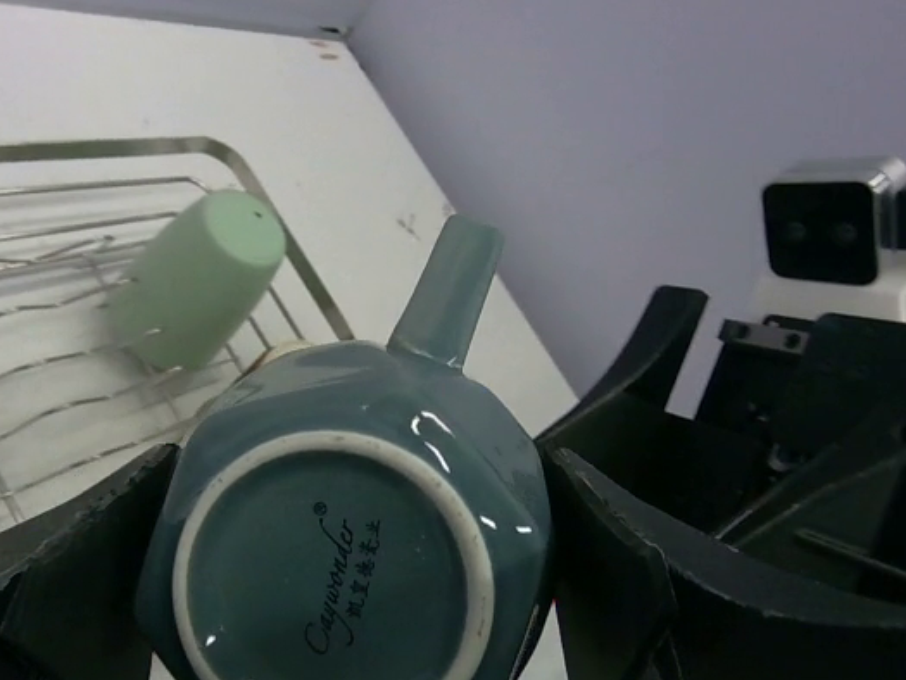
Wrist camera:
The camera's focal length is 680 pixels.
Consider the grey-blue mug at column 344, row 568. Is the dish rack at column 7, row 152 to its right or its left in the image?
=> left
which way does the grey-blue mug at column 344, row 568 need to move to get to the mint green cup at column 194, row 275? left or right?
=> left
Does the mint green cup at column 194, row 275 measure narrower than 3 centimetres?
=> no
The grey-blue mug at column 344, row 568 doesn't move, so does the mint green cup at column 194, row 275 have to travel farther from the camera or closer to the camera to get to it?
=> closer
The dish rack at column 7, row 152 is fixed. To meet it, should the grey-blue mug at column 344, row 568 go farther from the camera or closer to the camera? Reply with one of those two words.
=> farther
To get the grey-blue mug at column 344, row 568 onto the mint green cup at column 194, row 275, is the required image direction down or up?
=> up
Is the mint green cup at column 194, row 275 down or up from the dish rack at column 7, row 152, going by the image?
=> down
